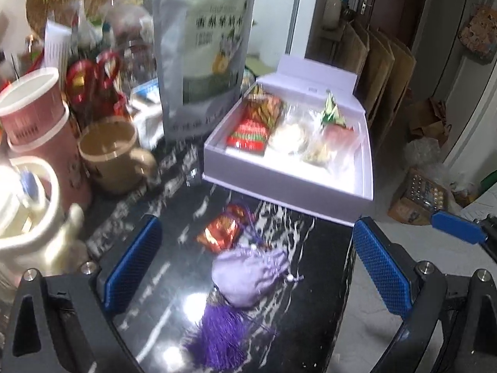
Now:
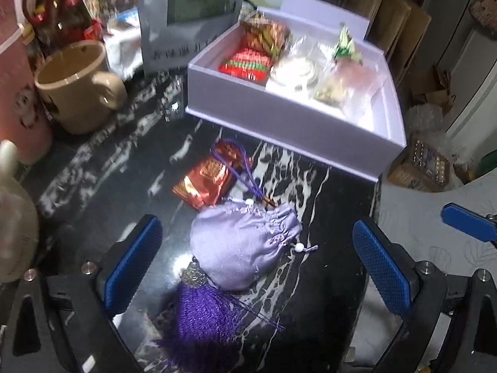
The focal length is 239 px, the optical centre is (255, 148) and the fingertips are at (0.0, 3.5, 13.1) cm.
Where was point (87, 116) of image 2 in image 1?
[123, 180]
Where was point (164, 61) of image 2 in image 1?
[181, 132]
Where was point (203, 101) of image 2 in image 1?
[216, 171]
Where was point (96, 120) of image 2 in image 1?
[131, 183]
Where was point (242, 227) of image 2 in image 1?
[248, 264]
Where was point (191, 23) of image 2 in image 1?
[202, 101]
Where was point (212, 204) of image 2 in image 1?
[226, 248]
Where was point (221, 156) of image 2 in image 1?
[231, 213]
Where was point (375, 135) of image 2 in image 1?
[350, 193]
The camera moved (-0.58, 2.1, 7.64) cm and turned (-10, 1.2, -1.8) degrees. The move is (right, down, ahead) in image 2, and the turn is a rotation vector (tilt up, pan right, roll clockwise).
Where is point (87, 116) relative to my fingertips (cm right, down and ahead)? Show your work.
Same point in image 1: (123, 180)
Lens distortion: too large to triangulate
Estimated depth: about 19.4 cm
Right of the camera: about -16.8 cm
Down from the camera: about -3.2 cm
From the fingertips = (right, down, depth) - fingertips = (-16.8, -3.2, 19.4) - (0.0, 3.5, 13.1) = (-16.8, -6.7, 6.3) cm
Is that point where the fingertips would close? no
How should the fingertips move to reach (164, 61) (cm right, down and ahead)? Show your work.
Same point in image 1: (181, 132)
Lens distortion: too large to triangulate
Estimated depth: about 28.5 cm
Right of the camera: about -12.1 cm
Down from the camera: about -11.5 cm
From the fingertips = (right, down, depth) - fingertips = (-12.1, -11.5, 28.5) - (0.0, 3.5, 13.1) = (-12.1, -15.0, 15.4) cm
Is that point where the fingertips would close? no
